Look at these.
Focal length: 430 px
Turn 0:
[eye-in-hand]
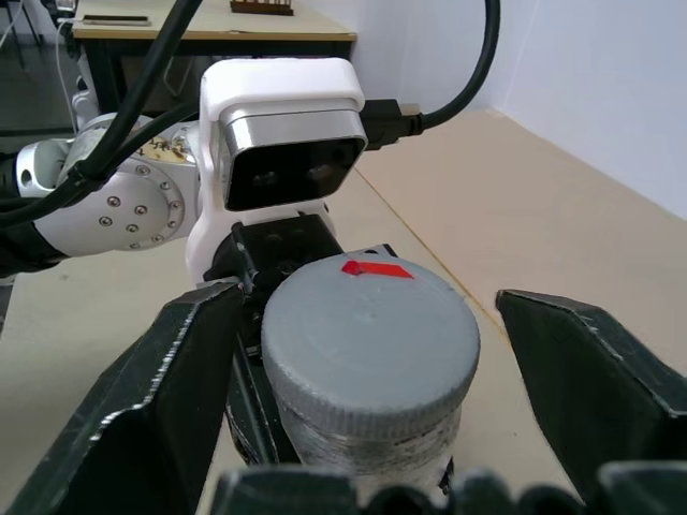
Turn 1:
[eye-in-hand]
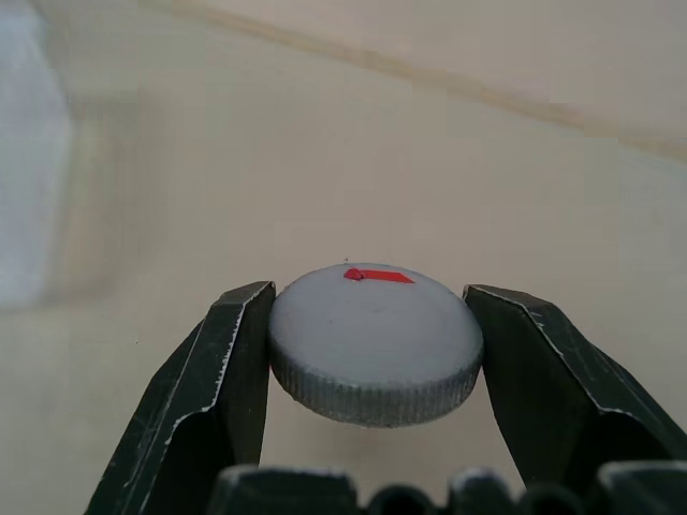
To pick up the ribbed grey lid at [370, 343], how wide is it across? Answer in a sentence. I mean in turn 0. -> Side to side, the width of the ribbed grey lid at [370, 343] is about 4.5 centimetres.
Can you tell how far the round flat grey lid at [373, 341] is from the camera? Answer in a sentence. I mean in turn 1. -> Relative to the camera, the round flat grey lid at [373, 341] sits at a depth of 8.1 centimetres.
